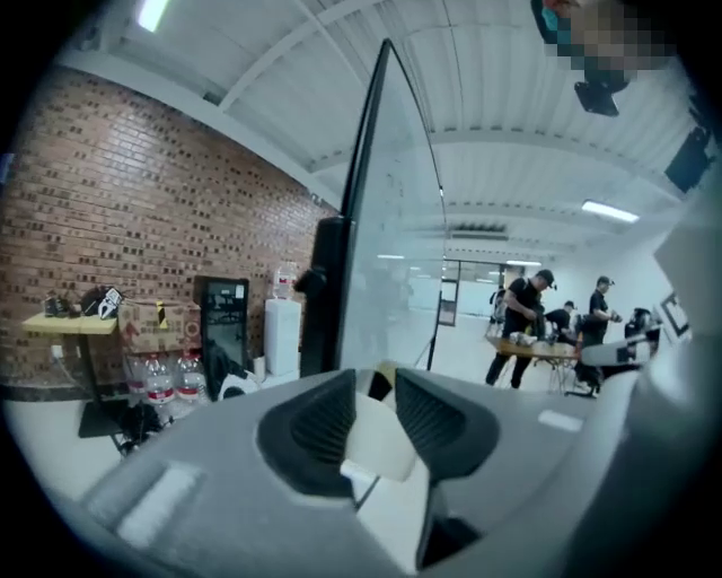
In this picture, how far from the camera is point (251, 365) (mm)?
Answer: 1404 mm
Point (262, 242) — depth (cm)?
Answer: 158.7 cm
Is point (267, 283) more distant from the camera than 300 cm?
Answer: no
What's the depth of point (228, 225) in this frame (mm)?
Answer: 1246 mm
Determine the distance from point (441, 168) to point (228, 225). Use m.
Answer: 2.444 m
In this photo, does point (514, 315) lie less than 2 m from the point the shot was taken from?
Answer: yes
